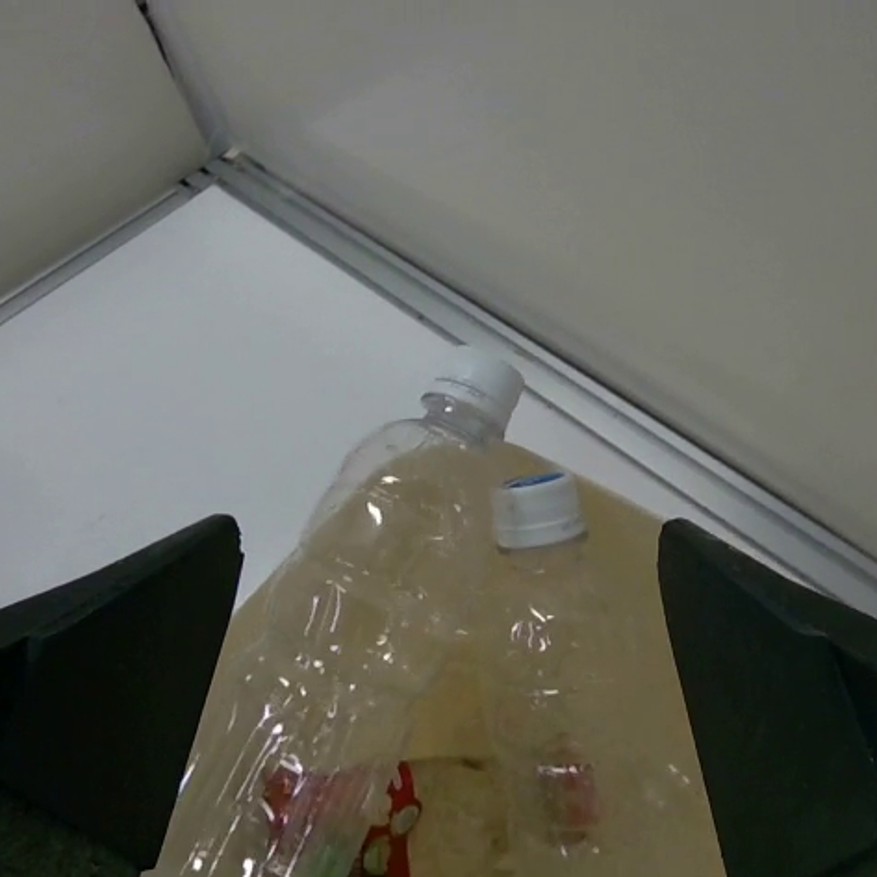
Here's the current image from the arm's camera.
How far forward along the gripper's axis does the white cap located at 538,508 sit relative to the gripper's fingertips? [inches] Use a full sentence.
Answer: Measured along the approach axis, the fingertips are short of the white cap located at 538,508 by 2.5 inches.
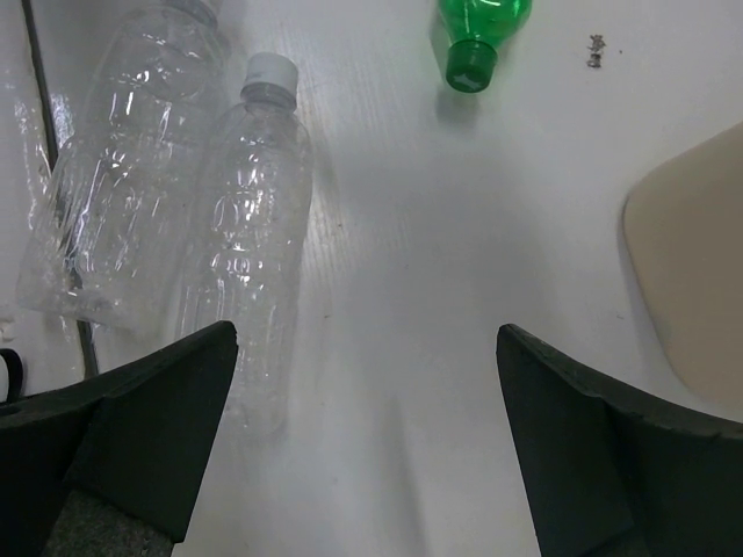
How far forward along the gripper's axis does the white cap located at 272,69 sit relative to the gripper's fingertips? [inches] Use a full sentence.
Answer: Measured along the approach axis, the fingertips are short of the white cap located at 272,69 by 6.9 inches.
